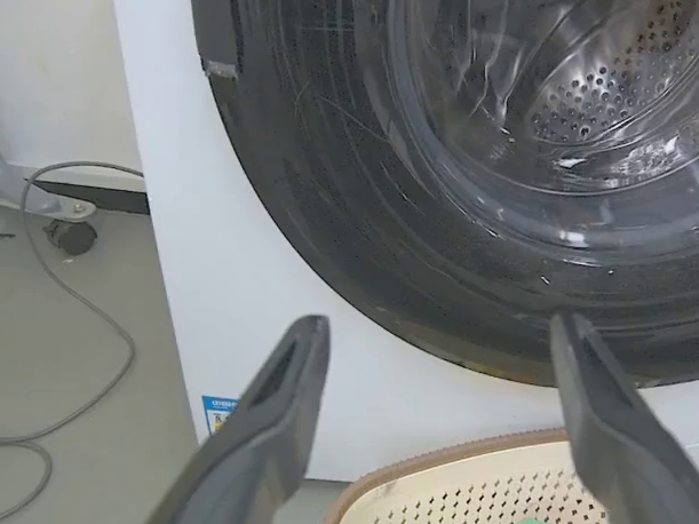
How far is the white washing machine at x=238, y=358 beyond the spot at pixel x=398, y=150 as seen from the camera in cm? Answer in JSON.
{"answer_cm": 12.4}

How distant is the spot at pixel x=41, y=414 from the white washing machine at x=238, y=358 in cm? Answer in JSON.
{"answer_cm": 36.0}

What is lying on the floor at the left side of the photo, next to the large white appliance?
a thin grey cable

What's the front-to-back distance from the spot at pixel x=160, y=181 to the spot at pixel x=41, y=438, relative to the camera in cm? Answer in JSON.
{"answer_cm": 27.5}

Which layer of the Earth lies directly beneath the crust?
the mantle

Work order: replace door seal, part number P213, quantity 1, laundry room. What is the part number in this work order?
P213

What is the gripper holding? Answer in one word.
nothing

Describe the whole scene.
A white front-loading washing machine with a dark round door fills most of the view, and its metal drum shows through the glass. Two grey gripper fingers reach in from the bottom, with a cream basket with small holes and a brown rim below. A grey cable runs across the floor on the left.

